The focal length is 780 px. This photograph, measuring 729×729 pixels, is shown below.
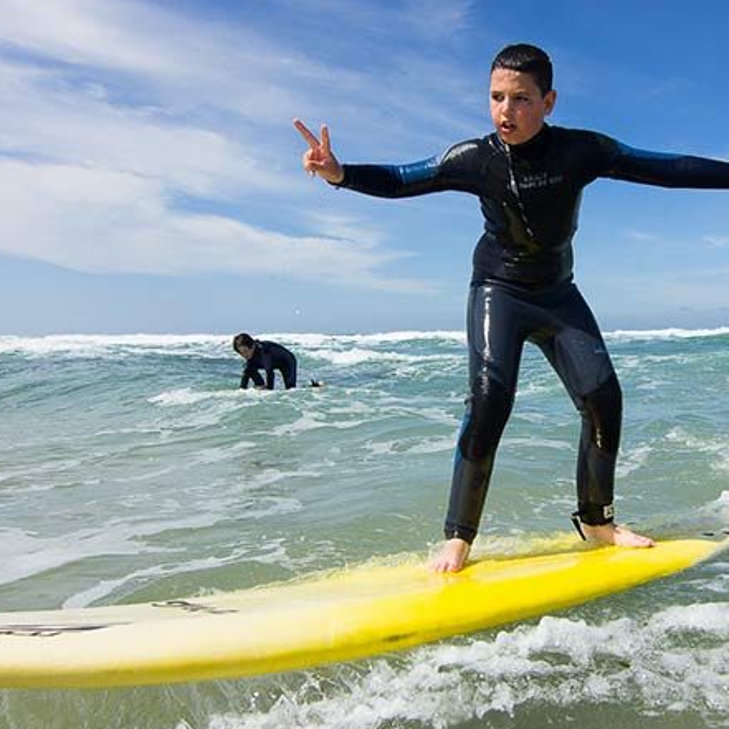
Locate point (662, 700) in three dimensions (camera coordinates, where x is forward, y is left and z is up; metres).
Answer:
(2.35, -0.89, -1.01)

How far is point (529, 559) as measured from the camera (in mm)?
3406

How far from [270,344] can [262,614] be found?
10.8 m

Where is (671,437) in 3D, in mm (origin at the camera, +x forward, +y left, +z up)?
(7796, -3000, -721)

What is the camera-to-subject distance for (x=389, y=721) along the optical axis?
2.30 m

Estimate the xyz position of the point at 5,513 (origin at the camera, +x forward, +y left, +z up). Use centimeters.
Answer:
(521, 250, -104)

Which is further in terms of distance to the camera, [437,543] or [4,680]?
[437,543]

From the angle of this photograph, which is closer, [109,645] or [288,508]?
[109,645]

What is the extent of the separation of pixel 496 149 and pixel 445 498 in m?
2.86

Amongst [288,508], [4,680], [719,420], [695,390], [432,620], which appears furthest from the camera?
[695,390]

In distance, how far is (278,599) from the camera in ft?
9.17

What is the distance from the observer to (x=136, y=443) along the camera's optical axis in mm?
8433

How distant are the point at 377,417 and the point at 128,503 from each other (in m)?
5.14

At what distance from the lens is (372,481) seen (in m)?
6.05

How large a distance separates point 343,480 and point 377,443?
1.87 metres

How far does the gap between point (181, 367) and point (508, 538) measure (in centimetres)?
1786

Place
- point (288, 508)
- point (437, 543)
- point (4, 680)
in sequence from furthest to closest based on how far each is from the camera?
point (288, 508)
point (437, 543)
point (4, 680)

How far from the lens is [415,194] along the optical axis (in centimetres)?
331

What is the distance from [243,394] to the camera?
12.5 metres

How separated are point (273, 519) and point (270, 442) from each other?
11.2 ft

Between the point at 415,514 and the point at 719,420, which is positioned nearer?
the point at 415,514

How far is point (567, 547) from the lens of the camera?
143 inches

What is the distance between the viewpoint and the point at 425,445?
7.85 metres
